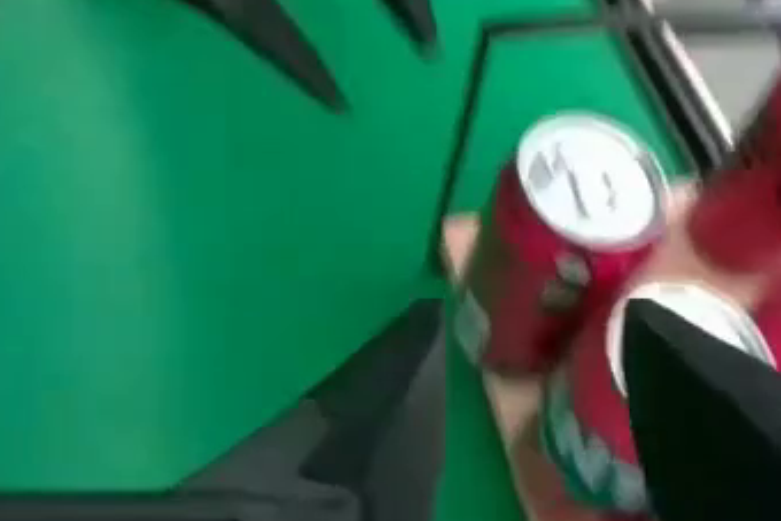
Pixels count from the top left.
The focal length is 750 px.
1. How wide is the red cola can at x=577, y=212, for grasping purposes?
0.054 meters.
